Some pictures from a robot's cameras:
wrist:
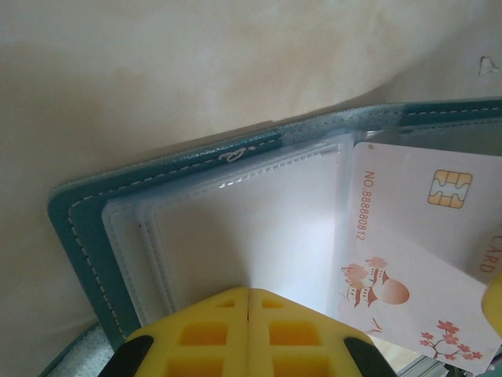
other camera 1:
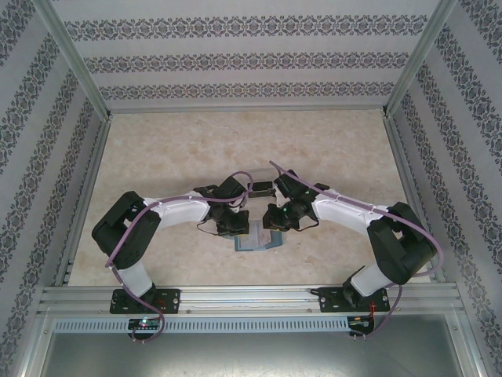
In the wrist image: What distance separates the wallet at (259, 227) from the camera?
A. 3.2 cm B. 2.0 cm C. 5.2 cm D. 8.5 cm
D. 8.5 cm

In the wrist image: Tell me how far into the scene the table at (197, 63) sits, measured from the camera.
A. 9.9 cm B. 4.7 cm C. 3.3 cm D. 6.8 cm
D. 6.8 cm

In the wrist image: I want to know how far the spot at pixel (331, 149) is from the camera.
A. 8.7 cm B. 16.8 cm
A. 8.7 cm

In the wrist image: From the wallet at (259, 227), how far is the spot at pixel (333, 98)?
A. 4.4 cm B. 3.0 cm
A. 4.4 cm

